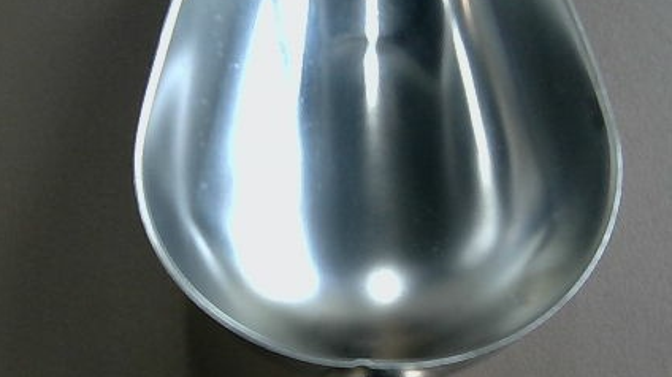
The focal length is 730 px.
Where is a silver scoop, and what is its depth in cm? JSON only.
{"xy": [379, 159], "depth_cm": 16.0}
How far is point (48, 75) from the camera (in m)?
0.20
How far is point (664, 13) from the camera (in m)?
0.20
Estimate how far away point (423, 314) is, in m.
0.15
